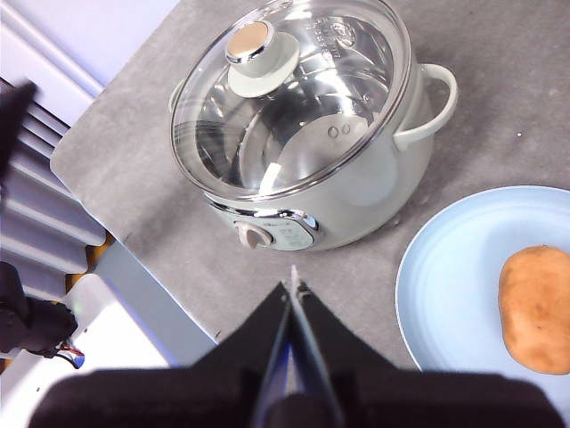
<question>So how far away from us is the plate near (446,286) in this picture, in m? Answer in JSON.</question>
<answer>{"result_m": 0.361}</answer>
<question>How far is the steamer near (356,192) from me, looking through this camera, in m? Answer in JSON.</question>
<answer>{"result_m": 0.336}</answer>
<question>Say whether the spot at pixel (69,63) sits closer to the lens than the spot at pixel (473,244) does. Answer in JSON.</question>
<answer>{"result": false}</answer>
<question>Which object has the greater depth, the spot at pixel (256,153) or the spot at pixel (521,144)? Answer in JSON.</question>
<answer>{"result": "spot at pixel (256,153)"}</answer>
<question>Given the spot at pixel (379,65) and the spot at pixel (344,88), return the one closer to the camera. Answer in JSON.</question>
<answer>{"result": "spot at pixel (379,65)"}</answer>
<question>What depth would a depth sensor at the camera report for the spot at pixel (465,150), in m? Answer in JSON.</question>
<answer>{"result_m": 0.416}</answer>
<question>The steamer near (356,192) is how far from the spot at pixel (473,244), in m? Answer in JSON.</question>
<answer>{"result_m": 0.123}</answer>
